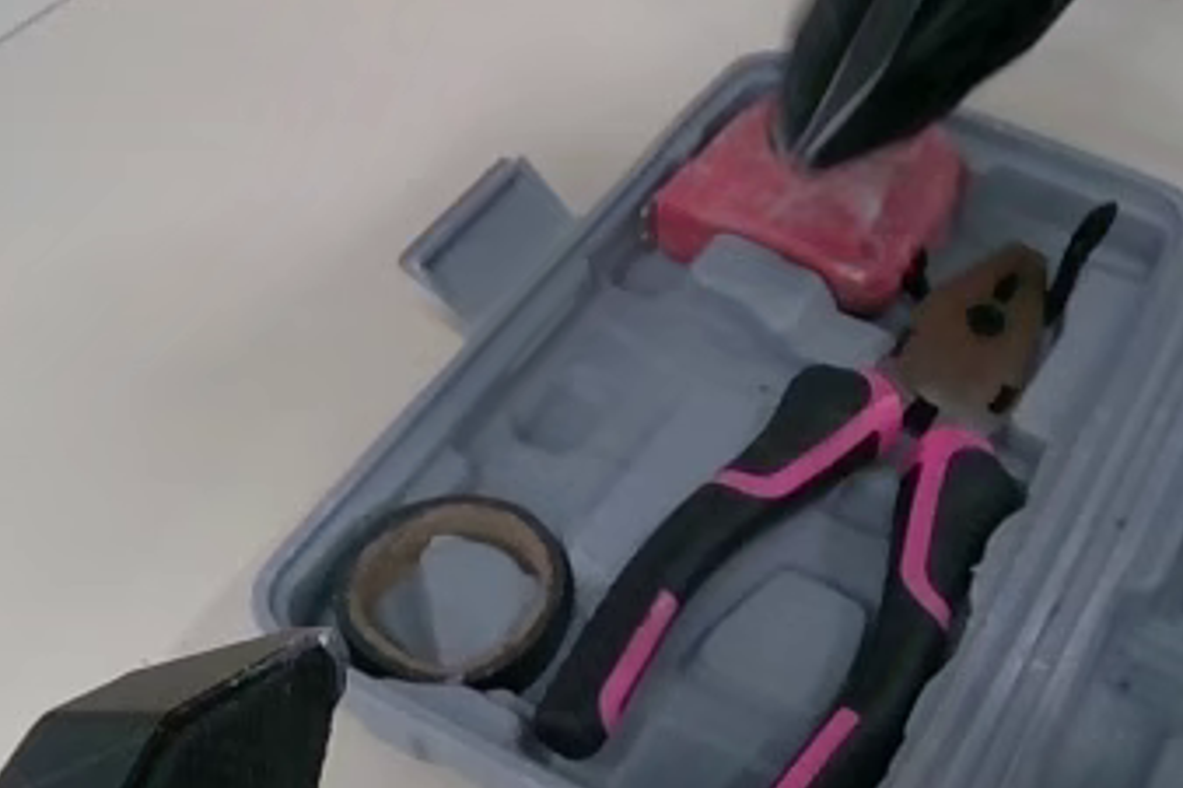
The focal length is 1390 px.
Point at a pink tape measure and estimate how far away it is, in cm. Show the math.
Location: (799, 215)
Endpoints: (692, 158), (943, 235)
Size in pixels = sqrt((943 - 692)^2 + (235 - 158)^2) = 263 px
Physical size ≈ 6.0 cm
Depth = focal length * physical size / size in pixels = 1390 * 6.0 / 263 = 31.7 cm
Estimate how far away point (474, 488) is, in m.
0.276
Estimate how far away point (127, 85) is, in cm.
36.3
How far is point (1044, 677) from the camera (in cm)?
23.7
